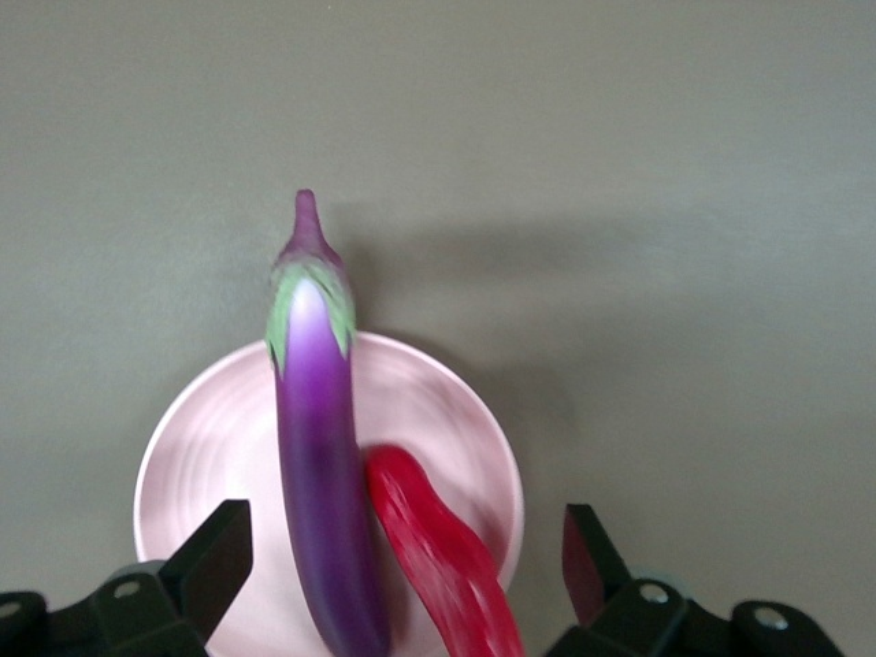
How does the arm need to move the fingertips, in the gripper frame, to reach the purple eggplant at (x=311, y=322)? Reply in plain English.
I'd say 4.4 cm to the left, 6.2 cm up and 6.0 cm forward.
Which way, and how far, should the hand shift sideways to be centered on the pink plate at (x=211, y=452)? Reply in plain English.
Best guess: 11.5 cm to the left.
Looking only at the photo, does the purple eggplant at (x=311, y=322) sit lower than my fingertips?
No.
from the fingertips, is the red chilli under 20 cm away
yes
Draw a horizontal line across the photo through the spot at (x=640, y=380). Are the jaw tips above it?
No.
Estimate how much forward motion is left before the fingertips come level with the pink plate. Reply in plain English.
The pink plate is 12.2 cm ahead.
